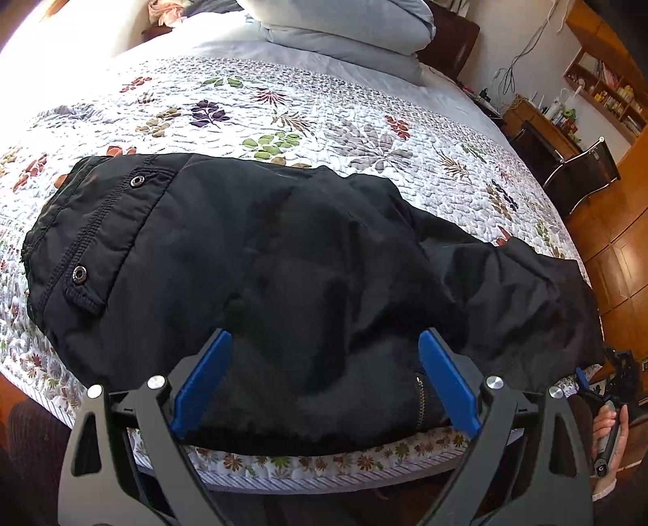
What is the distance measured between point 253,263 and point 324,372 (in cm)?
8.6

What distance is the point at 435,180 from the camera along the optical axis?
395mm

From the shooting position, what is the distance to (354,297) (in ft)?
0.568

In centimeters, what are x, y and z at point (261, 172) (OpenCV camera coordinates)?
(-5.4, -7.9, 19.3)

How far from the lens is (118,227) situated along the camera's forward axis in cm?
13.0

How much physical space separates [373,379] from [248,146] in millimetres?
310

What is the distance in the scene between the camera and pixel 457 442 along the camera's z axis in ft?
0.589

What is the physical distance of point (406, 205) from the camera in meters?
0.251

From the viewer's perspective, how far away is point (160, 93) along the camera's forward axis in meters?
0.321

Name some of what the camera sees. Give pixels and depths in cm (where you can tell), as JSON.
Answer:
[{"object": "metal-framed chair", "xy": [583, 170]}, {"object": "floral quilt", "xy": [324, 121], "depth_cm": 40.9}]

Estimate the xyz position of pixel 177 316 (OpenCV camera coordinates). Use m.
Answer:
(-0.092, 0.031, 0.133)

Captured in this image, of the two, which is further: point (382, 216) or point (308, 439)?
point (382, 216)

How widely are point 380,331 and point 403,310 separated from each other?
0.024 m

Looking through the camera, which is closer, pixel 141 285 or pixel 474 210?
pixel 141 285

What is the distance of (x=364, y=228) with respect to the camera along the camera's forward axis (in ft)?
0.641

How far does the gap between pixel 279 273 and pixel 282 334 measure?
4.1 cm

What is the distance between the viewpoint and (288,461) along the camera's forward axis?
0.477 ft
